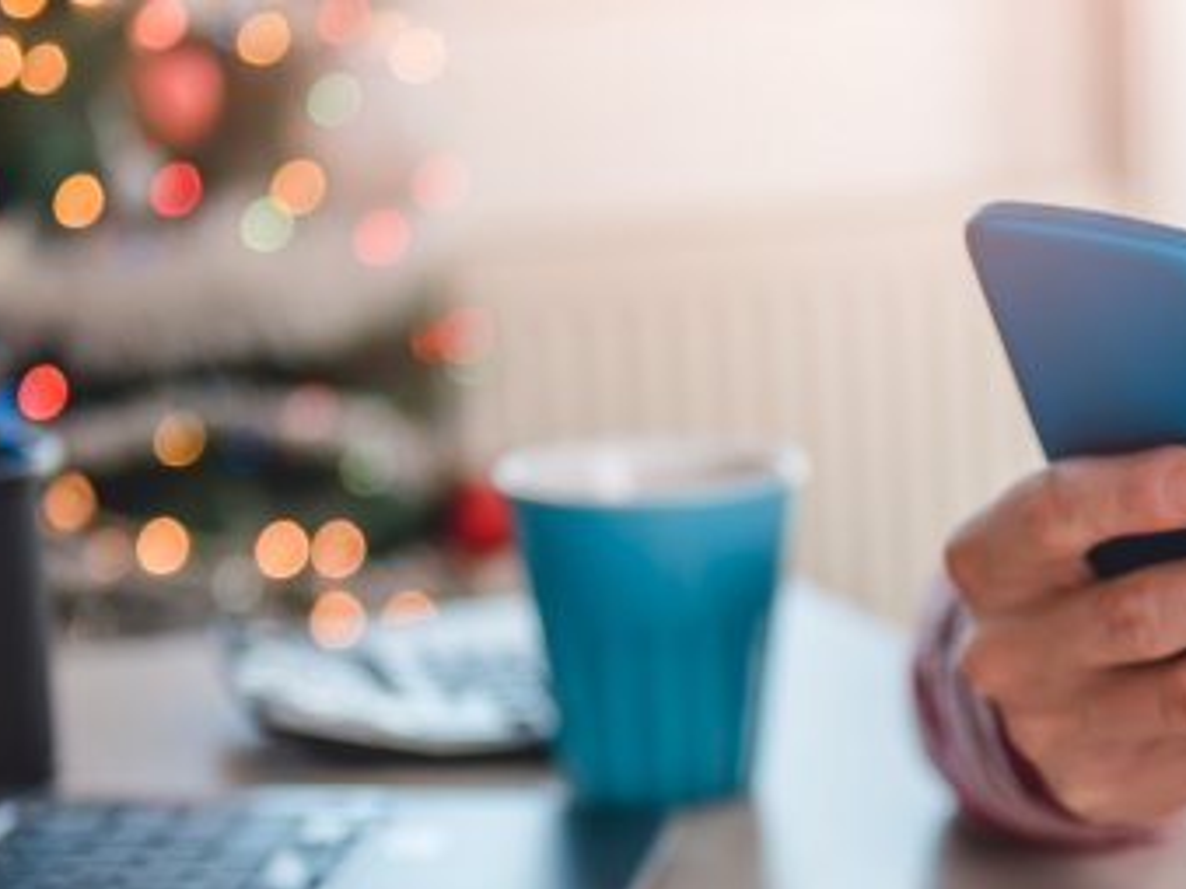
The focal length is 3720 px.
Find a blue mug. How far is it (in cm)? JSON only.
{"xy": [655, 607], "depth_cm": 97.2}
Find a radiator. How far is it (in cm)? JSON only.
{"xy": [771, 372], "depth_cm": 214.6}
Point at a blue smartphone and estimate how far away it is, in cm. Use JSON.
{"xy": [1152, 376], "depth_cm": 78.9}
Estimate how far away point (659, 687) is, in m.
0.977
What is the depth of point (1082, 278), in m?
0.780
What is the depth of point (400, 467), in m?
1.947
